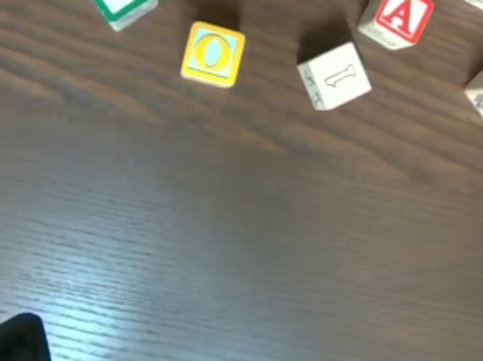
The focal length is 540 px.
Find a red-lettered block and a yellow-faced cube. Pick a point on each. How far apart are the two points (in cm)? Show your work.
Red-lettered block: pixel (398, 15), depth ≈ 31.1 cm
Yellow-faced cube: pixel (213, 43), depth ≈ 29.1 cm
Offset across the image ≈ 10.6 cm
Depth offset = 31.1 - 29.1 = 2.0 cm
Distance = √(offset across the image² + depth offset²) = √(10.6² + 2.0²) = 10.8 cm
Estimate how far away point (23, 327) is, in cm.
8.8
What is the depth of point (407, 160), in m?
0.353
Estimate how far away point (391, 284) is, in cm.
35.9
